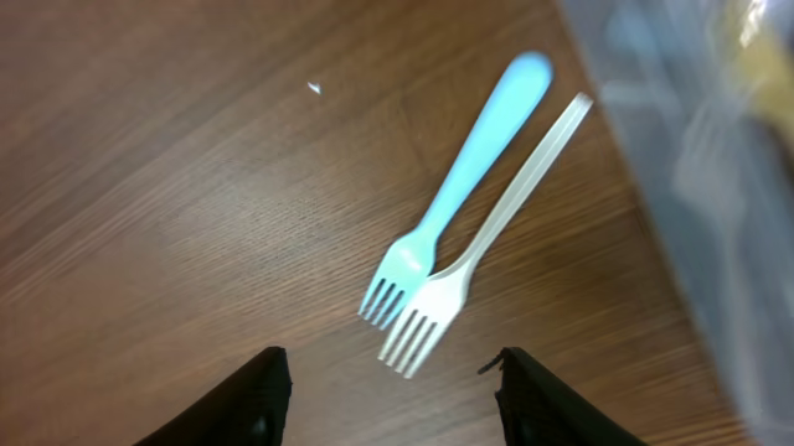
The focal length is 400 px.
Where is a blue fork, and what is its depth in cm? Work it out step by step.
Location: (406, 264)
Edges: (370, 320), (543, 56)
Span in the image = √((543 - 370)² + (320 - 56)²) = 316 px
Real span ≈ 16.9 cm
Depth = focal length · real span / span in the image = 400 · 16.9 / 316 = 21.4 cm
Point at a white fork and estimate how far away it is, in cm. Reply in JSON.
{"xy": [434, 307], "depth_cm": 22.6}
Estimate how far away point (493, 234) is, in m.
0.215
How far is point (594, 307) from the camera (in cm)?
21.3
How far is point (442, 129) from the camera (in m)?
0.213
